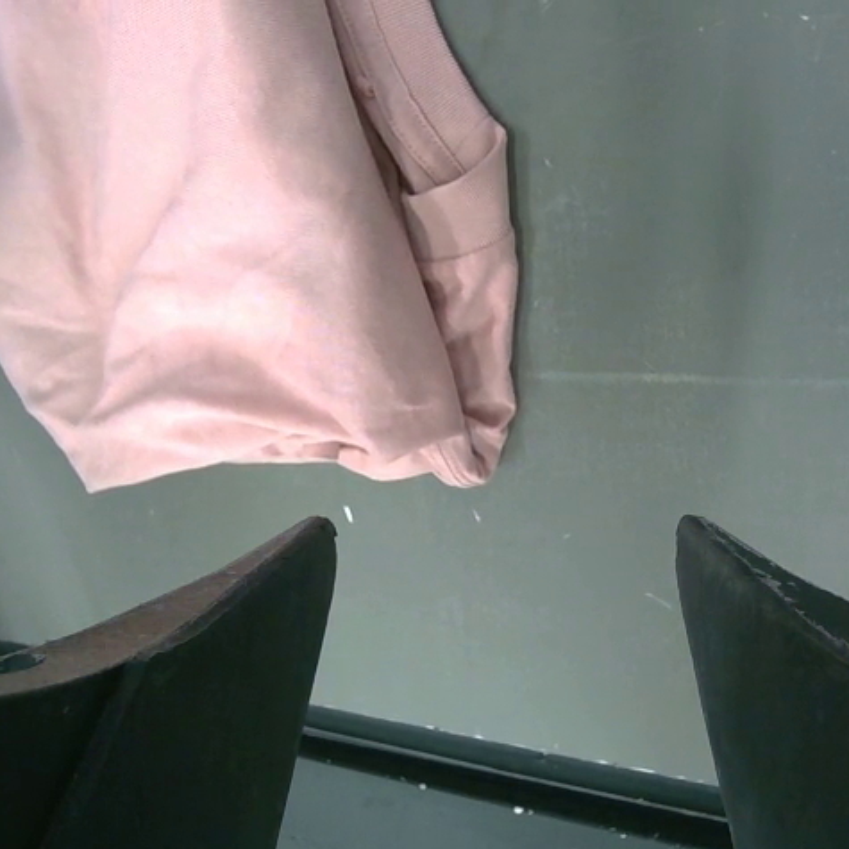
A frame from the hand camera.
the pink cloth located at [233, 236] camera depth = 21.3 cm.
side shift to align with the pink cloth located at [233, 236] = 8.4 cm left.
